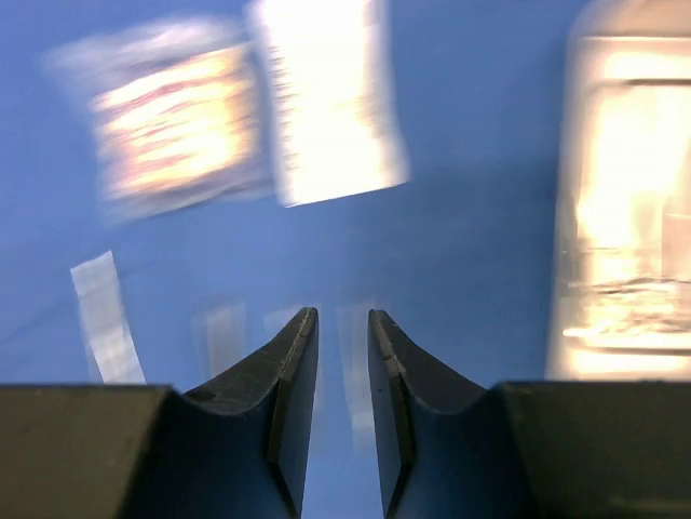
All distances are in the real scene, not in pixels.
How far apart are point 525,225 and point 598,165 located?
0.06m

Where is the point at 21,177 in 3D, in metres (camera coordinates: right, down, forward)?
(-0.208, -0.052, 0.271)

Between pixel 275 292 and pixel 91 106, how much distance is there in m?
0.16

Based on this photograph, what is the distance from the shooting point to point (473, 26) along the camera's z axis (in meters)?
0.25

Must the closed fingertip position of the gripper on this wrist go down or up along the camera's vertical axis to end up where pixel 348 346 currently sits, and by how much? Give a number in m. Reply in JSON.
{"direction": "down", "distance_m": 0.039}

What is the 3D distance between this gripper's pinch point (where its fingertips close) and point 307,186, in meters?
0.14

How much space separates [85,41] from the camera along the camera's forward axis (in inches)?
10.17

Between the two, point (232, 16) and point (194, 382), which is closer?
point (232, 16)

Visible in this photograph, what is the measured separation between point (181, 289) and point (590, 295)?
0.27 m

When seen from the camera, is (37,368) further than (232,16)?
Yes

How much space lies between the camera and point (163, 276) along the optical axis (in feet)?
0.91

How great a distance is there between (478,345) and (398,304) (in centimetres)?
6.0

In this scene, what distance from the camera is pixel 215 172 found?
0.868 feet

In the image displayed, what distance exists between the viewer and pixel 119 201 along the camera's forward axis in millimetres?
271

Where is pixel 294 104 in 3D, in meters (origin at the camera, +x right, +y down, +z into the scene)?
(-0.030, -0.094, 0.261)

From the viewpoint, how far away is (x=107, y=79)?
0.26 meters

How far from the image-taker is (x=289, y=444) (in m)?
0.09

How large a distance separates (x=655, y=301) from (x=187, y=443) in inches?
12.37

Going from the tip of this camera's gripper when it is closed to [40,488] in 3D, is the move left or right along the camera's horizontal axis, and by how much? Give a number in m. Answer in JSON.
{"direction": "left", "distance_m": 0.018}

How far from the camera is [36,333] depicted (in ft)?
0.93

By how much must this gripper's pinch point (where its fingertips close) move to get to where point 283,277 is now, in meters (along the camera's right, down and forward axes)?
(-0.036, -0.006, 0.126)

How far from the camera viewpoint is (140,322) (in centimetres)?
28.1

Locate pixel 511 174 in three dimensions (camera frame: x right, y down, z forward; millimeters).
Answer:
(105, -52, 265)

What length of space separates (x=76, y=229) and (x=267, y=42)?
0.562 ft
